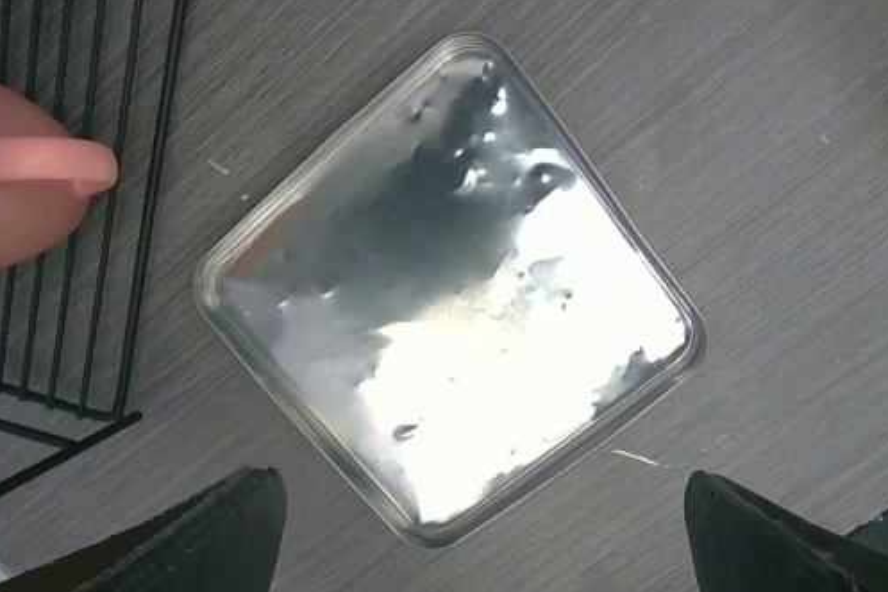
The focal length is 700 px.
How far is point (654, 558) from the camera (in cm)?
36.7
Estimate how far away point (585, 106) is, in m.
0.309
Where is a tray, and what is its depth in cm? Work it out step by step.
Location: (444, 294)
Endpoints: (324, 144), (575, 459)
Size in the image = √((575 − 324)² + (459 − 144)²) = 403 px
Real size ≈ 19.1 cm
Depth = focal length × real size / size in the image = 700 × 19.1 / 403 = 33.2 cm
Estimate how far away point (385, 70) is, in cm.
30.9
